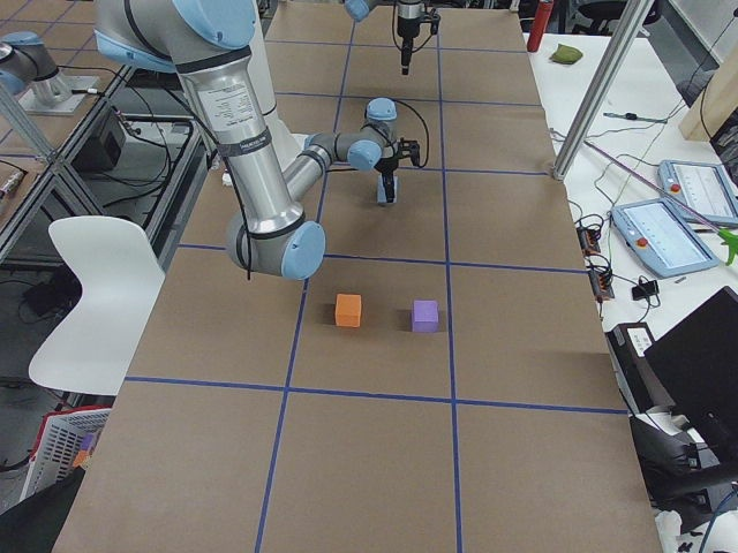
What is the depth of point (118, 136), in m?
2.535
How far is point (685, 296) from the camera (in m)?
1.286
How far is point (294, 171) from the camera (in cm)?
102.5
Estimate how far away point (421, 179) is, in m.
1.436
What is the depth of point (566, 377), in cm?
103.5
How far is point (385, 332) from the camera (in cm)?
110.4
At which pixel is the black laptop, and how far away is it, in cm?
(697, 360), 86.4 cm
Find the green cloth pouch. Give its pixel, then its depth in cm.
(564, 54), 204.1 cm
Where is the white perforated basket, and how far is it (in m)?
(67, 437), 1.663 m
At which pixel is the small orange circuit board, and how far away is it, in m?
(589, 239), 1.375 m
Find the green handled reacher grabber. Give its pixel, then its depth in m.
(730, 239), 1.300 m
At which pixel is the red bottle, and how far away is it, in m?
(541, 21), 1.987 m
